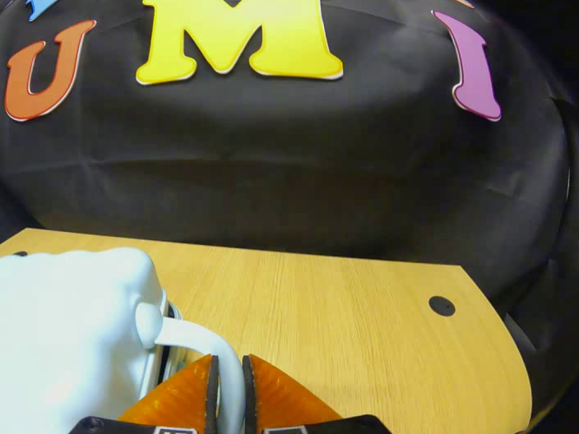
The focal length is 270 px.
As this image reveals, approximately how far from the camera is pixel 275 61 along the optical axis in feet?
1.12

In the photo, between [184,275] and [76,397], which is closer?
[76,397]

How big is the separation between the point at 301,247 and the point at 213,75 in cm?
37.5

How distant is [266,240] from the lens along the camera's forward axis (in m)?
0.47

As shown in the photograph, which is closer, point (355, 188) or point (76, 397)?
point (76, 397)

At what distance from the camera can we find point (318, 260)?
1.487ft

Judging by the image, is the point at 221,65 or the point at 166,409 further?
the point at 221,65

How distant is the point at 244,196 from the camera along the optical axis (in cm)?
43.4

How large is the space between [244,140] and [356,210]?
22.7 centimetres

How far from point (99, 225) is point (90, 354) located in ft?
1.56

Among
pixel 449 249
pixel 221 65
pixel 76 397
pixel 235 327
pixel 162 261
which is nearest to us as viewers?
pixel 76 397

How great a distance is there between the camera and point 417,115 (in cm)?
37.1

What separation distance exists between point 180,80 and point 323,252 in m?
0.43

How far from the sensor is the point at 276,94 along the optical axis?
364 mm

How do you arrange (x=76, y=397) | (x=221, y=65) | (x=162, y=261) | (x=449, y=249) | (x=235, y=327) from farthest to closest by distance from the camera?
(x=449, y=249) → (x=162, y=261) → (x=221, y=65) → (x=235, y=327) → (x=76, y=397)

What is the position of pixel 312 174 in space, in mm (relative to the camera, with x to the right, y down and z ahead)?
(40, -78, 420)

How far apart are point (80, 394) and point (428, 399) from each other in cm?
31.8

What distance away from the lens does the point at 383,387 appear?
21.2cm

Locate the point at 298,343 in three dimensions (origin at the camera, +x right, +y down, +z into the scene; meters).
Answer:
(0.017, 0.165, 0.272)

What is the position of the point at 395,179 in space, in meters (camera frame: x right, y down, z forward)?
(0.184, -0.076, 0.422)

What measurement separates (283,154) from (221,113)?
12.2 cm

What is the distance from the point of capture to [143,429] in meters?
0.04

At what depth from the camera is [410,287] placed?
395mm
